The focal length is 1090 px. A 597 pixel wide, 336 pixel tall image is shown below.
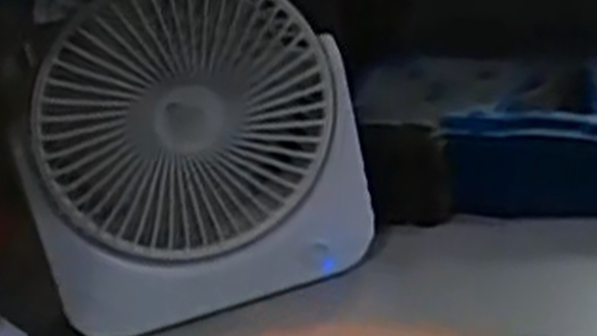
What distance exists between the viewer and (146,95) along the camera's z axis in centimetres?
59.5

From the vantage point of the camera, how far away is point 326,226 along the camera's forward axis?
0.657 m

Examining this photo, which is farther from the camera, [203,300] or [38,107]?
[203,300]

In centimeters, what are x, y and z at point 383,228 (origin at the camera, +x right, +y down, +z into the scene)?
(5.5, 3.9, 70.7)

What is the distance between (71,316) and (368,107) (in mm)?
260

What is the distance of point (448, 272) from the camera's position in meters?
0.664

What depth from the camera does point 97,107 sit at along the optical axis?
1.952 feet

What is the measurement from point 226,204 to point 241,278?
0.050 m

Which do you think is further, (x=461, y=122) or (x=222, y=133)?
(x=461, y=122)

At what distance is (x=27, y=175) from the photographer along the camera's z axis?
1.951 ft

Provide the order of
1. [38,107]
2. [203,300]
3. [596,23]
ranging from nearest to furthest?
[38,107] → [203,300] → [596,23]

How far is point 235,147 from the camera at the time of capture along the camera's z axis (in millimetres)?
619

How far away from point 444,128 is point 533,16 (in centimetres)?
19.8

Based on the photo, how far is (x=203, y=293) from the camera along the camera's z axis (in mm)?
654

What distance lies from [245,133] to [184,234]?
0.245 ft

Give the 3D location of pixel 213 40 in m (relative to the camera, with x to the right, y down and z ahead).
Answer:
(-0.046, -0.068, 0.589)

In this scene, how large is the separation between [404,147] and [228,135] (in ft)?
0.474

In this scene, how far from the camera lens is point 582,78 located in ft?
2.466

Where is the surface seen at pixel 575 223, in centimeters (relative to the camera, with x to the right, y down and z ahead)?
(17.0, 3.4, 67.6)

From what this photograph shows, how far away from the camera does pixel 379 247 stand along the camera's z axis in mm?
699

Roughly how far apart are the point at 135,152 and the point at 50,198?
55 millimetres

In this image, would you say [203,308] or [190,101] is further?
[203,308]

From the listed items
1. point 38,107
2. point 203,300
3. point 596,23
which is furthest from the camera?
point 596,23
